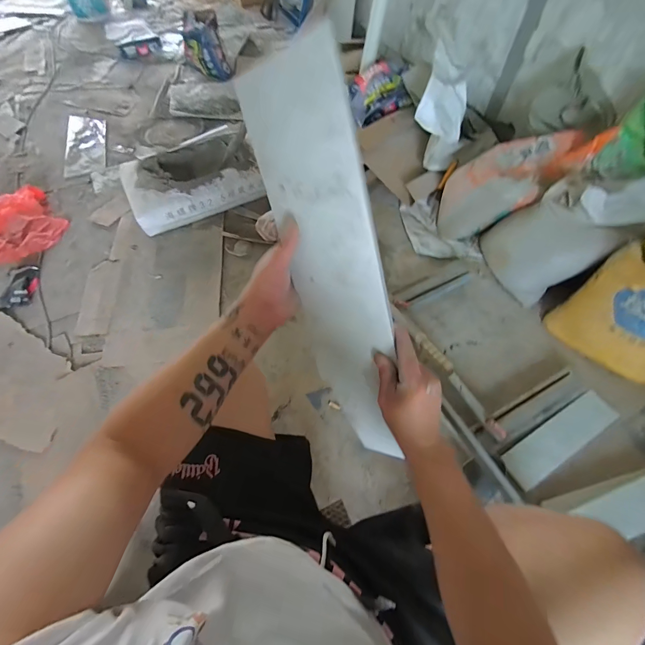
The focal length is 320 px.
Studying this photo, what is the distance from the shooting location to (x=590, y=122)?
3.603ft

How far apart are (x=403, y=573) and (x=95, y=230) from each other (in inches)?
62.73

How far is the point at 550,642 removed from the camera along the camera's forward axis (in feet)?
0.939

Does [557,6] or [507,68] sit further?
[507,68]

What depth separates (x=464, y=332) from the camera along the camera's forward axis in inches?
44.26

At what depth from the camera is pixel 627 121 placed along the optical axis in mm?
982

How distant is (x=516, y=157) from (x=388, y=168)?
24.18 inches

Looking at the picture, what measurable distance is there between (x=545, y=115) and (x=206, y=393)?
60.58 inches

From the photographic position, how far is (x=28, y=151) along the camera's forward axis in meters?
1.696

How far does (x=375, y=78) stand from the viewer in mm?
1574

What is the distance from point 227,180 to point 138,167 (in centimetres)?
39.2

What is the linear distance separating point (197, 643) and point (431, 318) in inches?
41.36

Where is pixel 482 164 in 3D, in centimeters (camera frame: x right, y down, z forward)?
(57.1, -56.1, 113.7)

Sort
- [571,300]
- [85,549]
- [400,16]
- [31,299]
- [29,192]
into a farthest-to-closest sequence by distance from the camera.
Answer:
[400,16], [29,192], [31,299], [571,300], [85,549]

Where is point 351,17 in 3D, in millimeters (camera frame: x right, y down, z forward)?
(176, -1838, 1926)

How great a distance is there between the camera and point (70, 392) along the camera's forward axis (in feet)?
3.460

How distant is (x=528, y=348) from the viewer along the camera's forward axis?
42.21 inches

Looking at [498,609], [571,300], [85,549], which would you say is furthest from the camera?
[571,300]

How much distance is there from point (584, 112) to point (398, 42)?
1.183 meters

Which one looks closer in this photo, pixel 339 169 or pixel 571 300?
pixel 339 169

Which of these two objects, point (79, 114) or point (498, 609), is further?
point (79, 114)

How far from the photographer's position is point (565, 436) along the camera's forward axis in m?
0.941

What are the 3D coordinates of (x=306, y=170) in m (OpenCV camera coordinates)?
(-0.018, -0.167, 0.351)
